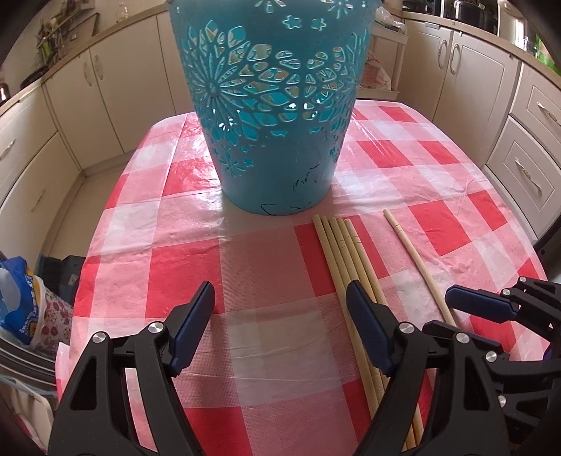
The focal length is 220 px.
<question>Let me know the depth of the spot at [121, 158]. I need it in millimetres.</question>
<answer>940 mm</answer>
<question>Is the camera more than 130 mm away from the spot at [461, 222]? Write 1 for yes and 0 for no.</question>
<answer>1</answer>
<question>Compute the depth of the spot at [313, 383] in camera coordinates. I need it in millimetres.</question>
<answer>93 mm</answer>
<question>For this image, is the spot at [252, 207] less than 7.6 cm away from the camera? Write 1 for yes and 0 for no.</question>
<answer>0</answer>
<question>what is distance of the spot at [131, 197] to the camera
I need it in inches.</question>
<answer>7.1 in</answer>
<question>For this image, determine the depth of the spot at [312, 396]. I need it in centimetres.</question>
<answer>8.8 cm</answer>
